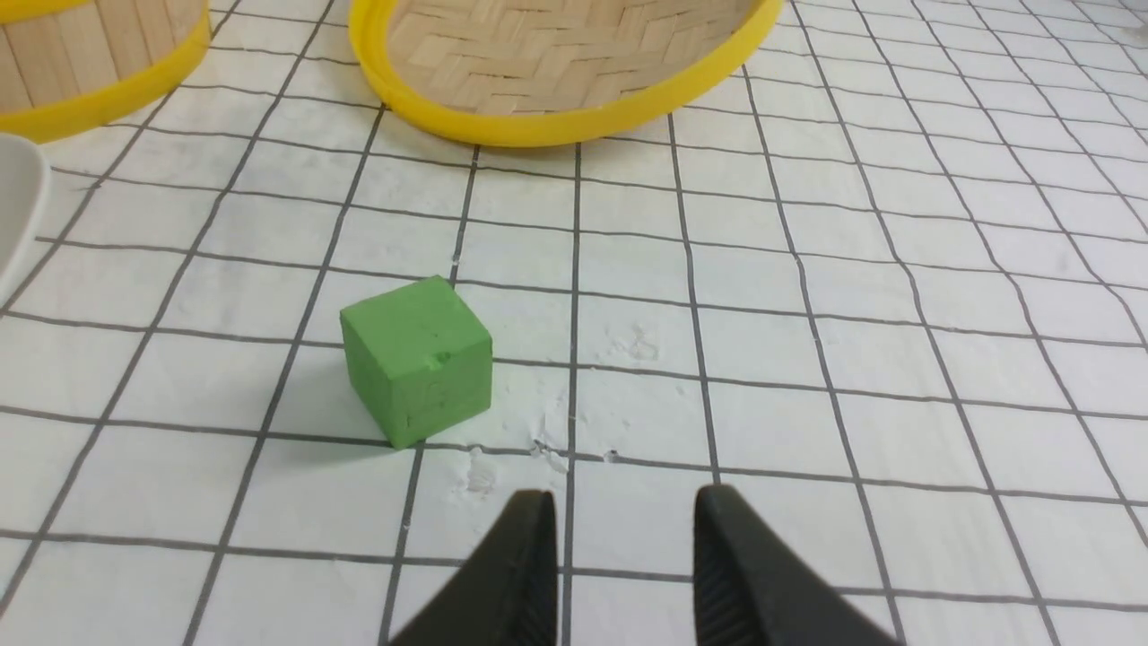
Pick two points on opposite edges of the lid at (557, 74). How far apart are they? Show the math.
Real size ≈ 16.8 cm
Edges: (364, 74), (730, 74)
Apparent size = 730 - 364 = 366 px
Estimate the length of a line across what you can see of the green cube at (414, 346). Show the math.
Real size ≈ 4.7 cm
Edges: (389, 292), (451, 426)
Apparent size = √((451 - 389)² + (426 - 292)²) = 148 px
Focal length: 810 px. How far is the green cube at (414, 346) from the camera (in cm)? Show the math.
Depth = focal length × real size / apparent size = 810 × 4.7 / 148 = 25.7 cm
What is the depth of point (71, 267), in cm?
29.4
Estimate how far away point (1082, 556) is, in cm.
25.9
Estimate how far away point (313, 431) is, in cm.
25.6
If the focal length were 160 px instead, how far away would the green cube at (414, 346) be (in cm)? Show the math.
Depth = focal length × real size / apparent size = 160 × 4.7 / 148 = 5.1 cm
